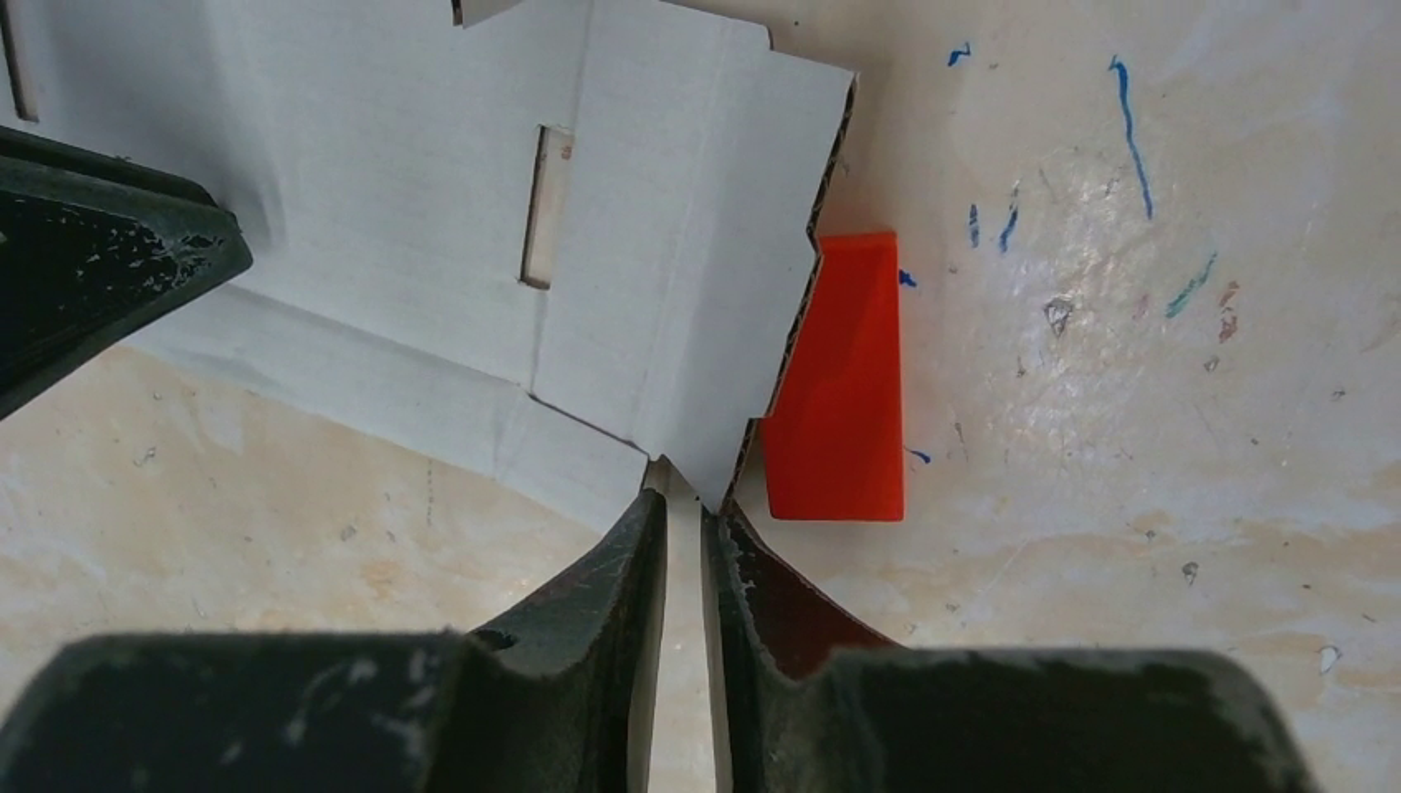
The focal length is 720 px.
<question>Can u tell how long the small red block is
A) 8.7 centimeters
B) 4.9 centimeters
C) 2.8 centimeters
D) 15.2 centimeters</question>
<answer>B</answer>
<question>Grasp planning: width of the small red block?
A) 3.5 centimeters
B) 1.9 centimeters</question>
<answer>B</answer>
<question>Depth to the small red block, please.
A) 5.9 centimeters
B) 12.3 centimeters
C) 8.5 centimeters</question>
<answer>B</answer>
